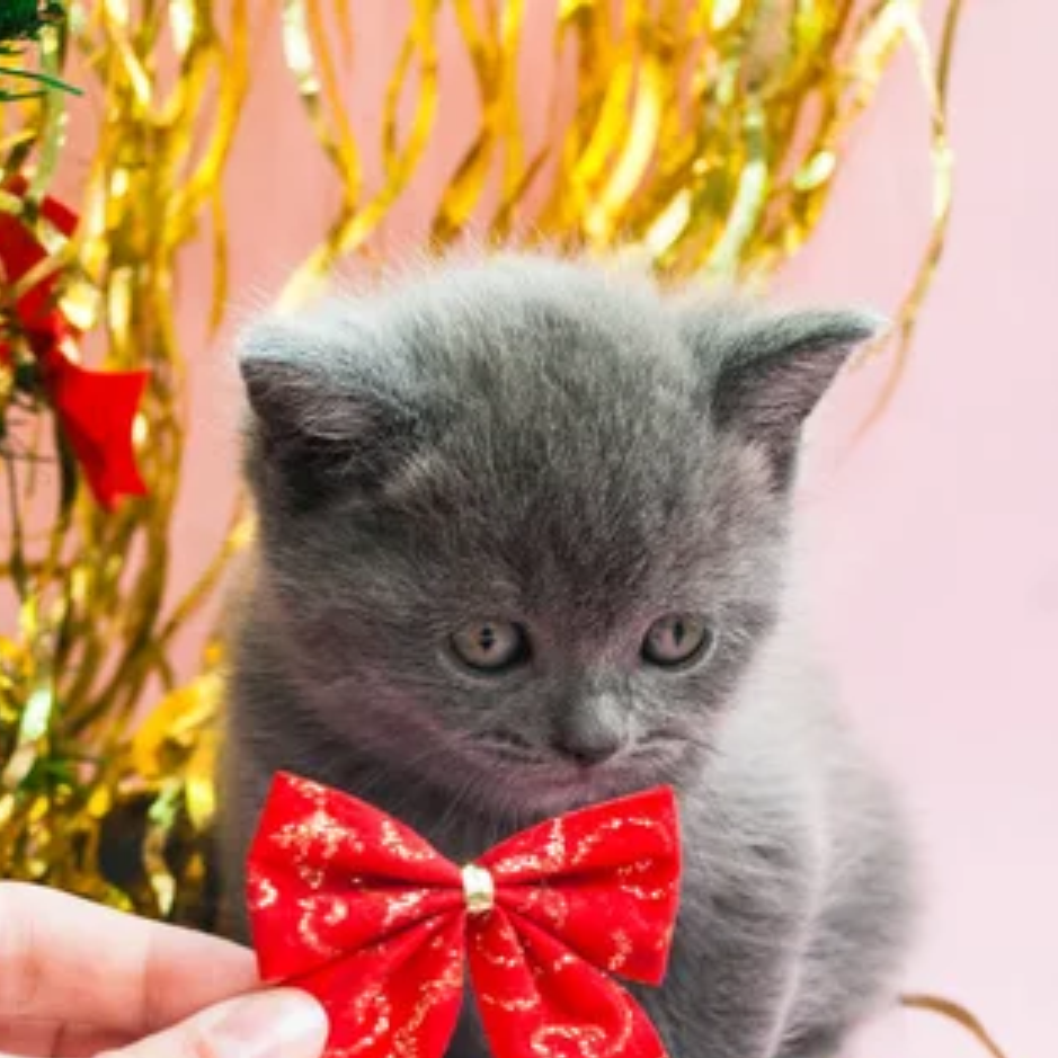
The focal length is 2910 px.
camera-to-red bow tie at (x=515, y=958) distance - 56.3 cm
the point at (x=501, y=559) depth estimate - 60.6 cm
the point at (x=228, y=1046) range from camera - 52.3 cm
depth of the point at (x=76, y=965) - 56.1 cm
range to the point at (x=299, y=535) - 63.9 cm
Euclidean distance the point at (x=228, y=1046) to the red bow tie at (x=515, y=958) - 7.0 cm
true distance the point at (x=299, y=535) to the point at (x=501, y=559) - 5.3 cm
